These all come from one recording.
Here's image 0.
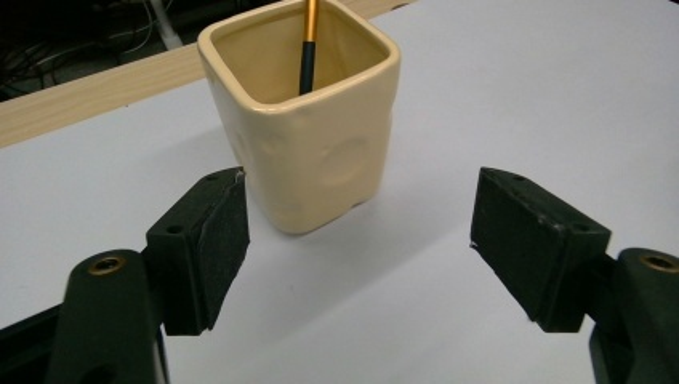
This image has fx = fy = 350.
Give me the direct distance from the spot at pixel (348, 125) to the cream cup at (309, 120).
2.4 cm.
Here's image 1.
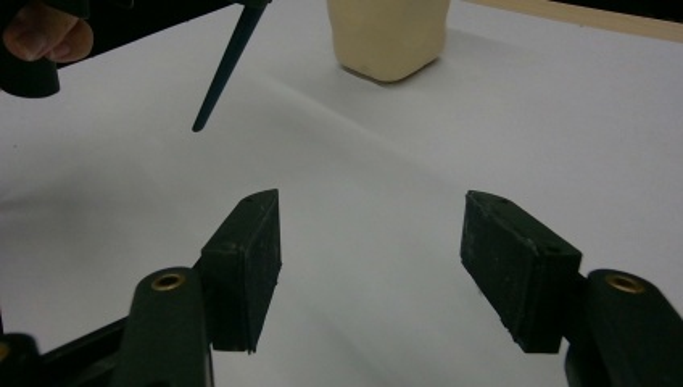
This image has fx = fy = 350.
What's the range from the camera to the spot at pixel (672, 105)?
24.3 cm.
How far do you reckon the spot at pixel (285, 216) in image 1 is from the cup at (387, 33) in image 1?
15.9 cm.
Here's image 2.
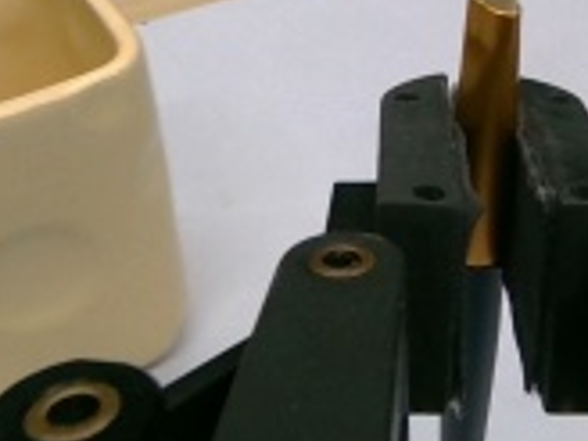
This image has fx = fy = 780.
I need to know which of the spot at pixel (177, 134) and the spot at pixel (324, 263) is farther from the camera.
The spot at pixel (177, 134).
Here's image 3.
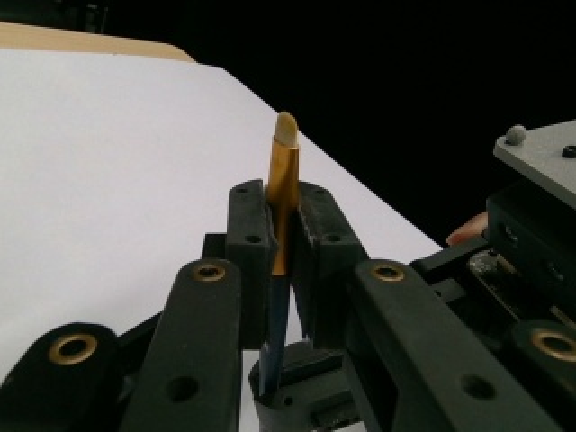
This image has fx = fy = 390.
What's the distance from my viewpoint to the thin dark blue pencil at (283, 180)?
9.8 cm.
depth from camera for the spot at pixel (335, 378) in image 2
6.0 cm.
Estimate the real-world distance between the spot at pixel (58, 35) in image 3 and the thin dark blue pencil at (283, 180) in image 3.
48.3 cm.
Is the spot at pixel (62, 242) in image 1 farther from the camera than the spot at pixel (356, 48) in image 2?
No.
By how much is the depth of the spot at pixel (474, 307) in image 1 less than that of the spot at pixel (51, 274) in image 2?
4.6 cm.
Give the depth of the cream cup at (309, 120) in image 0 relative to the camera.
15.2 cm.
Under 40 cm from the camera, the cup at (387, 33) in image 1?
Yes.
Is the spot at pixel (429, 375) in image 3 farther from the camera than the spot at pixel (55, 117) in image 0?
No.
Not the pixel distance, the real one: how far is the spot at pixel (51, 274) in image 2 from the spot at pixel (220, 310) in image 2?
7.9 cm.
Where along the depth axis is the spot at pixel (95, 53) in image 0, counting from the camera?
149.0 cm.
